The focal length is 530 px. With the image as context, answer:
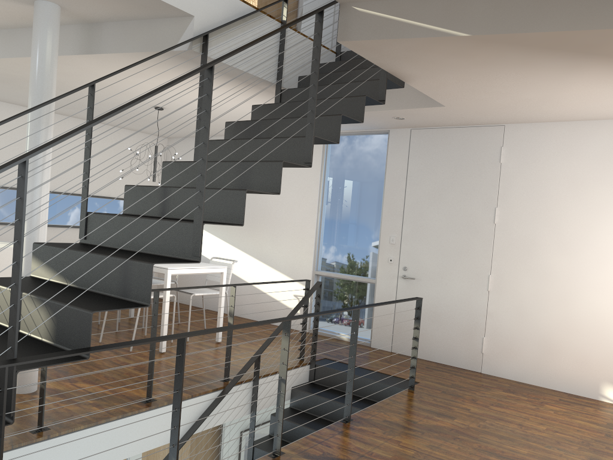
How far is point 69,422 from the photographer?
2.92 metres

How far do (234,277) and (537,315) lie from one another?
350cm

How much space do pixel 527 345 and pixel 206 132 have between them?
11.4 ft

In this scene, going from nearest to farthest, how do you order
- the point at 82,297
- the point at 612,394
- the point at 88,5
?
1. the point at 82,297
2. the point at 88,5
3. the point at 612,394

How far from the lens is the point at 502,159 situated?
4635mm

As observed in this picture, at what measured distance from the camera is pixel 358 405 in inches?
161

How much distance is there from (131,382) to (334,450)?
1.61m

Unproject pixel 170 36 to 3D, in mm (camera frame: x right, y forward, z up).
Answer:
(-845, 3308, 1290)

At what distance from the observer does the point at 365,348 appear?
5.31m

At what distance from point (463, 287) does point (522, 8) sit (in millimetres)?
2750

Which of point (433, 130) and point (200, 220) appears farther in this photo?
point (433, 130)

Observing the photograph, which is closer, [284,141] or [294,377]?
[284,141]

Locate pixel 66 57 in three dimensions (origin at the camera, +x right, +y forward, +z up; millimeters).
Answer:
(-1651, 3646, 1282)

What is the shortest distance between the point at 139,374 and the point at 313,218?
2634mm

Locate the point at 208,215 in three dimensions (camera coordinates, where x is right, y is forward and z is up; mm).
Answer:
(-474, 2568, 135)

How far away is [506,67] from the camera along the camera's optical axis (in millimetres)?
3097

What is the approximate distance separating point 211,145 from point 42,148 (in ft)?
5.39

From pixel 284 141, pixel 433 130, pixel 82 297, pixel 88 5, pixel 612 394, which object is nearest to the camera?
pixel 82 297

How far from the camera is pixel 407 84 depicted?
4.37m

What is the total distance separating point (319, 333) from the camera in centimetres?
577

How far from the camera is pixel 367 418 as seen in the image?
11.0ft

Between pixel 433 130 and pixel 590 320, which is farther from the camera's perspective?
pixel 433 130

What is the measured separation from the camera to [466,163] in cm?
482
